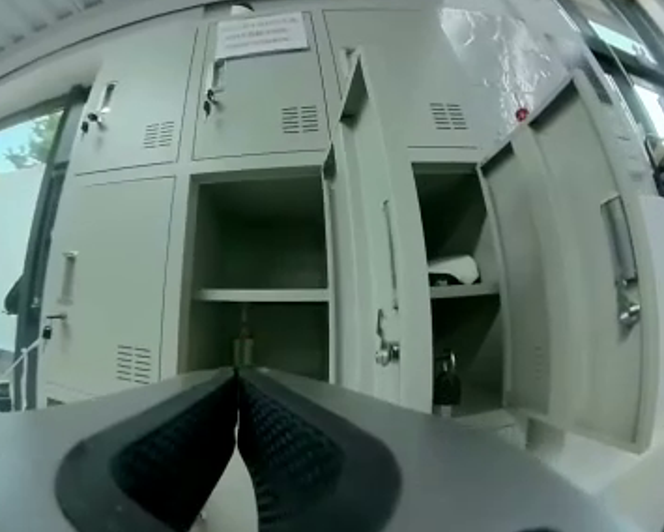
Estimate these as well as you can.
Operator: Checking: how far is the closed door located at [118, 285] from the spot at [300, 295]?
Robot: approx. 322 millimeters
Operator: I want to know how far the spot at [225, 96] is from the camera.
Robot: approx. 483 millimeters
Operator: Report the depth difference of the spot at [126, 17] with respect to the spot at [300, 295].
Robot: approx. 453 millimeters
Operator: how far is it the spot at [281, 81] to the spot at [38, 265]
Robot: approx. 1565 millimeters
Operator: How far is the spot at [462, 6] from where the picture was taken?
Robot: approx. 1254 millimeters
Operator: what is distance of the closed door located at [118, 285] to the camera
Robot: approx. 401 millimeters
